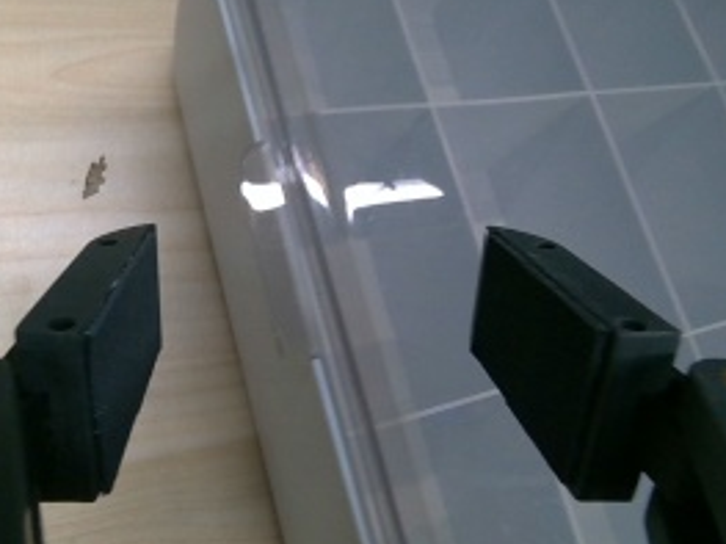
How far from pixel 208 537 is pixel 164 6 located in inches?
7.22

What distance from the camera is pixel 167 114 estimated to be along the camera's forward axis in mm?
202

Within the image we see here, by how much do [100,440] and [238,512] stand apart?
4.42 inches

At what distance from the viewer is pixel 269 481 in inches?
7.09

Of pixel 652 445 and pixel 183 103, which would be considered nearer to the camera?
pixel 652 445

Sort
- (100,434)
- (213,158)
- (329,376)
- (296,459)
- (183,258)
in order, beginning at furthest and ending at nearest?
(183,258), (213,158), (296,459), (329,376), (100,434)

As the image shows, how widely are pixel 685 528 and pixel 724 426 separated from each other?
0.53 inches

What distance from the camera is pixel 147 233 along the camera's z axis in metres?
0.098

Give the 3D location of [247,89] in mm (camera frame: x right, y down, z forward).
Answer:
(-25, -40, 128)

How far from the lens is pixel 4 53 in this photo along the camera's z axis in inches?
7.24

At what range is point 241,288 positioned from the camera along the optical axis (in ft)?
0.530

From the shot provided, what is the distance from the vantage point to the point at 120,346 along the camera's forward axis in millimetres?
81

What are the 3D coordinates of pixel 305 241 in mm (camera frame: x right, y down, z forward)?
(-12, -6, 119)

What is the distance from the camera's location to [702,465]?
7.0 cm

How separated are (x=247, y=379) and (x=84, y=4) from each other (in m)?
0.145

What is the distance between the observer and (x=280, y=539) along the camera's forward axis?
177 millimetres

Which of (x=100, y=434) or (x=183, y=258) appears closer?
(x=100, y=434)

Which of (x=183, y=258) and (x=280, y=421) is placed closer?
(x=280, y=421)

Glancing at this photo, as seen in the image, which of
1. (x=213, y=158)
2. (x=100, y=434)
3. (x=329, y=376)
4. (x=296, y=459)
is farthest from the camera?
(x=213, y=158)

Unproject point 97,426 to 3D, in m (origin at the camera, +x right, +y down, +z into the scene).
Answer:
(-0.034, 0.020, 0.073)

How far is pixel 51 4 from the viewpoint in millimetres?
196

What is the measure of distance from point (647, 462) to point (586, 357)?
0.053 feet

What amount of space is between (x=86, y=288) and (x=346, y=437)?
5.6cm
